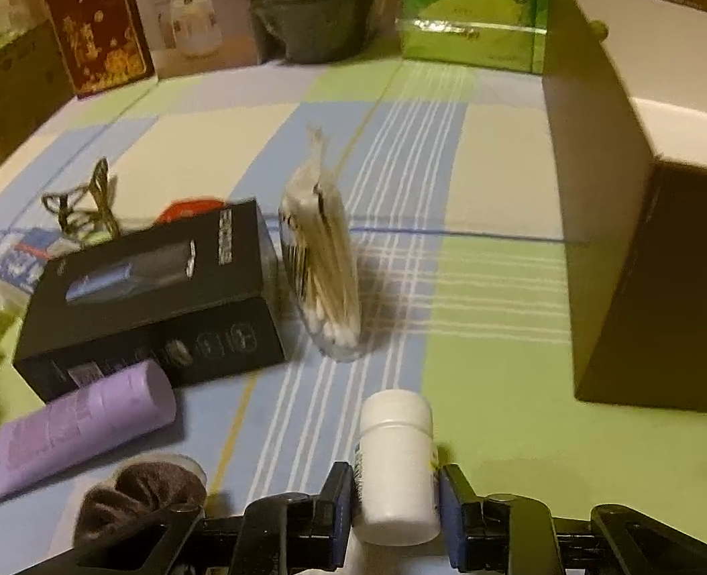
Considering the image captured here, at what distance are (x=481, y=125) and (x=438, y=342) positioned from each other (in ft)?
0.721

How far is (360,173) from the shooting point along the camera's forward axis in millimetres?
337

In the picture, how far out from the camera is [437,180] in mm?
322

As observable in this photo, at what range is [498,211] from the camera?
294mm

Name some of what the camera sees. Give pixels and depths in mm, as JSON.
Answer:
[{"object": "dark jar", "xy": [316, 6], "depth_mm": 441}, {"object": "small white bottle", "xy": [397, 429], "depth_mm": 137}]

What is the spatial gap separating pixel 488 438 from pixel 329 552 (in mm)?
118

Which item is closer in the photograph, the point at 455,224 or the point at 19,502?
the point at 19,502

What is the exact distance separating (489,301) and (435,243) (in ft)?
0.170

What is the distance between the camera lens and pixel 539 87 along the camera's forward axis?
16.69 inches

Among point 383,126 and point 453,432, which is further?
point 383,126

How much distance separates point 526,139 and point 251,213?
0.724 ft

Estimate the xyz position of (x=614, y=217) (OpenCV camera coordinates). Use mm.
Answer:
(89, -27, 157)

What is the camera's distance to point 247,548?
0.073 m

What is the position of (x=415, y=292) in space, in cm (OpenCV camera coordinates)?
(3.1, 0.2, 25.3)

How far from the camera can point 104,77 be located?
1.790 ft

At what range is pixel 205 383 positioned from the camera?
0.743 feet

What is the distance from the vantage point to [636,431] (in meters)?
0.181

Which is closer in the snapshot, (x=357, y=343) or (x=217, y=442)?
(x=217, y=442)
